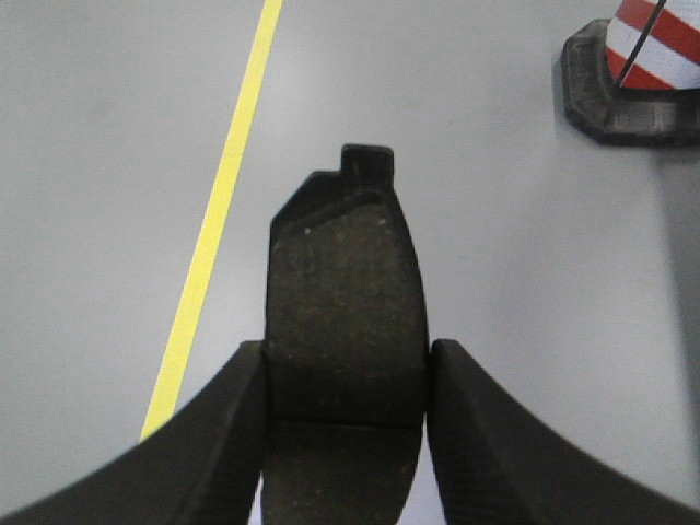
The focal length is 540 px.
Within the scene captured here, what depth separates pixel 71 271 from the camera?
1.245 metres

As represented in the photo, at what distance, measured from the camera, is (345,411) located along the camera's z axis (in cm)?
12.6

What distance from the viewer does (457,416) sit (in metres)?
0.097

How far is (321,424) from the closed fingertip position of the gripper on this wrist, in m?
0.015

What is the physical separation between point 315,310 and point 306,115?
1.321m

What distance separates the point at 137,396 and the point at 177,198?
0.468m

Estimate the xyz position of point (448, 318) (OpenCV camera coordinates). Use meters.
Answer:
(0.199, 0.150, 1.104)

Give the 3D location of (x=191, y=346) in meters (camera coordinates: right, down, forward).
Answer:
(-0.333, 0.212, 1.135)

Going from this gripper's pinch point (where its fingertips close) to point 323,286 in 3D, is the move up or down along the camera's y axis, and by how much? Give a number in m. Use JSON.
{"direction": "up", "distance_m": 0.021}

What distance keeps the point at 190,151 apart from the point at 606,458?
3.699 feet

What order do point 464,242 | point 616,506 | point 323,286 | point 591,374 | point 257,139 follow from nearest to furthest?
point 616,506
point 323,286
point 591,374
point 464,242
point 257,139

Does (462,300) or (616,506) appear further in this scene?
(462,300)

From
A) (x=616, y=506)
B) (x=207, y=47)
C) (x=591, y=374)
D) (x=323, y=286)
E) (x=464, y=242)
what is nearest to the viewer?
(x=616, y=506)

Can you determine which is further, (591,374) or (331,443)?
(591,374)

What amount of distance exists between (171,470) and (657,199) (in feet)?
4.270

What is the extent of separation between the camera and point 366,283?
0.397ft

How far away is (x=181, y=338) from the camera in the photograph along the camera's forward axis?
1147mm

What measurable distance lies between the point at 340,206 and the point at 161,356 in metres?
1.111

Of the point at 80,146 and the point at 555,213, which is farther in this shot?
the point at 80,146

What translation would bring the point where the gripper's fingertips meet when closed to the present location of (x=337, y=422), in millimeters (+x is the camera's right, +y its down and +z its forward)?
(-3, 11, 6)

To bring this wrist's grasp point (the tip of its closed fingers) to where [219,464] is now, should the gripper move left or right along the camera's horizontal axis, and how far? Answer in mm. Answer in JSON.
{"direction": "left", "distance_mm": 19}

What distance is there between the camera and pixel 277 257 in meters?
0.119

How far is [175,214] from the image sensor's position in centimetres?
128.6

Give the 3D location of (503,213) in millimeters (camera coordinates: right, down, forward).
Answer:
(336, -69, 1199)

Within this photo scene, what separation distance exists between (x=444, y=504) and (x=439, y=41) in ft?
4.915

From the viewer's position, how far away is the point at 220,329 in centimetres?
114.4

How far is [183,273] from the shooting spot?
3.979 feet
